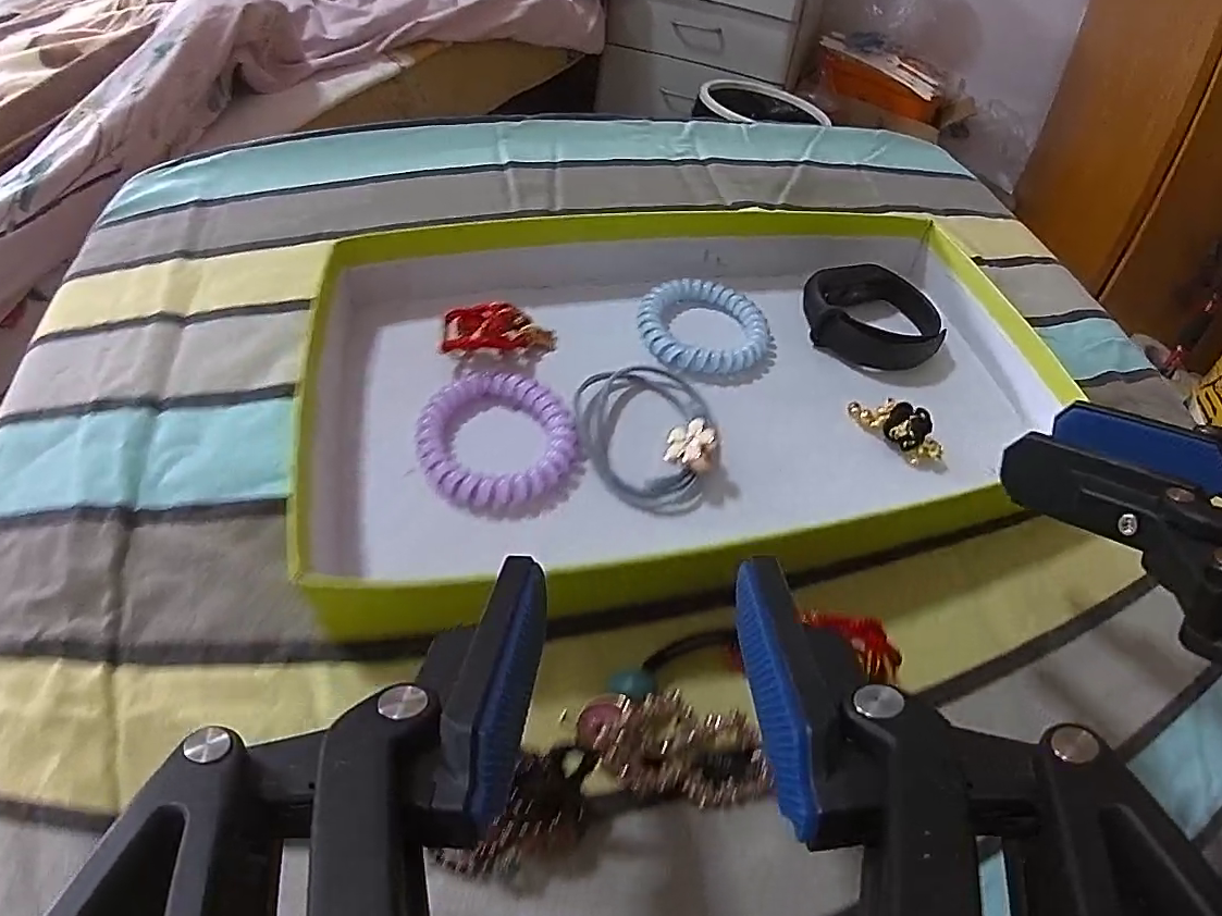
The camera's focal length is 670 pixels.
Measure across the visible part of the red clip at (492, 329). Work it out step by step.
Actual span ≈ 3.8 cm
Edge pixels: (442, 332), (542, 327)
Span in pixels = √((542 - 442)² + (332 - 327)²) = 100 px
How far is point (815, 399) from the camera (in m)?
0.251
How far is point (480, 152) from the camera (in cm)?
35.3
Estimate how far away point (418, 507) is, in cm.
19.5
